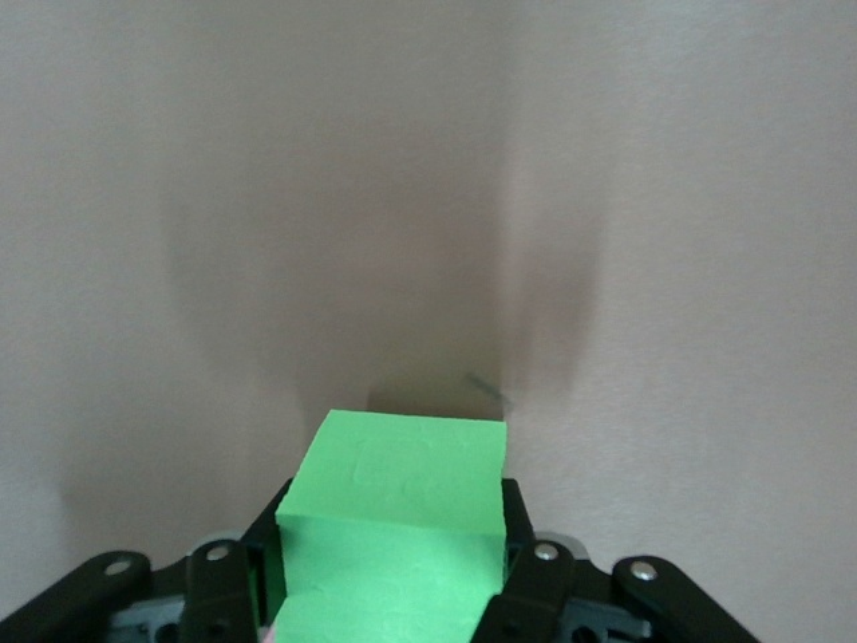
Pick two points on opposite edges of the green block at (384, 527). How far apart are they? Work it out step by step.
Real size ≈ 5.3 cm
Opposite edges: (281, 526), (503, 529)
Size in pixels = sqrt((503 - 281)^2 + (529 - 526)^2) = 222 px
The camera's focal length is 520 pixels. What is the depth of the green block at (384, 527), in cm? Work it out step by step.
Depth = focal length * real size / size in pixels = 520 * 5.3 / 222 = 12.4 cm
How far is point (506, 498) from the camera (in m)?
0.144
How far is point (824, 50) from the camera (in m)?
0.143
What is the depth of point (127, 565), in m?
0.106
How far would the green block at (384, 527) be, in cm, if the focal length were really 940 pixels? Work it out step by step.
Depth = focal length * real size / size in pixels = 940 * 5.3 / 222 = 22.4 cm
